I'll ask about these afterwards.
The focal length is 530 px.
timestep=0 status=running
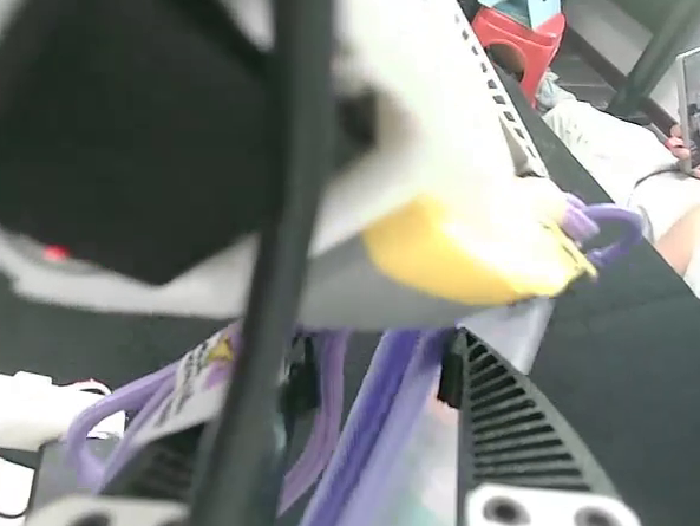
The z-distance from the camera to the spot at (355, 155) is 65 mm.
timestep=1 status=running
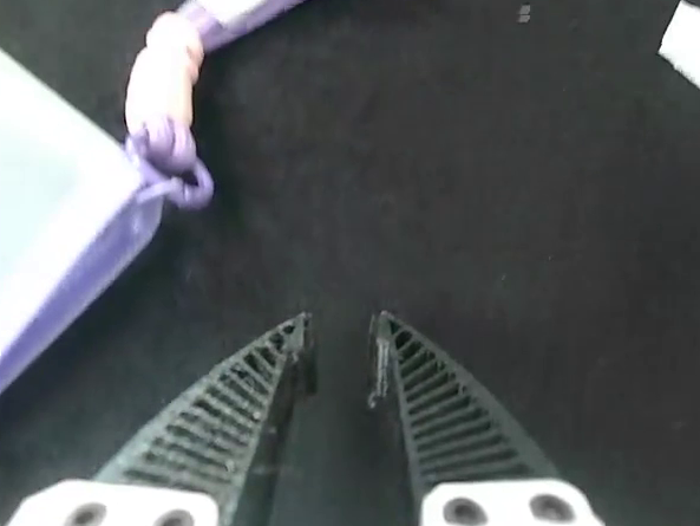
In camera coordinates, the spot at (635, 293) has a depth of 170 mm.
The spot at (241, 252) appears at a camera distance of 176 mm.
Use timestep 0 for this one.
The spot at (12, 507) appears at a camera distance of 266 mm.
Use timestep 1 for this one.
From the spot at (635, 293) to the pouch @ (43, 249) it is 180 mm.
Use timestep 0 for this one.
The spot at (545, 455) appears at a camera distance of 92 mm.
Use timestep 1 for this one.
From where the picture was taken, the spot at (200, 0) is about 179 mm away.
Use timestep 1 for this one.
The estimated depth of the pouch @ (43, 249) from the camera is 155 mm.
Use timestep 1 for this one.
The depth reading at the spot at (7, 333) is 151 mm.
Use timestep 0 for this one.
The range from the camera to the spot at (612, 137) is 1023 mm.
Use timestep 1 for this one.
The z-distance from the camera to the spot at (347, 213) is 175 mm.
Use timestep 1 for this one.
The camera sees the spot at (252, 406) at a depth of 107 mm.
